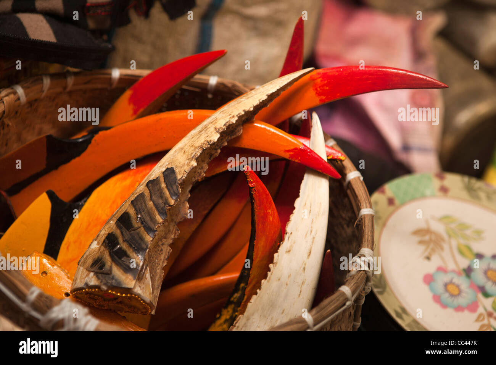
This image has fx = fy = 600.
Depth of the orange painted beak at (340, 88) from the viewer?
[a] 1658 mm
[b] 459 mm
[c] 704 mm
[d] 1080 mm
b
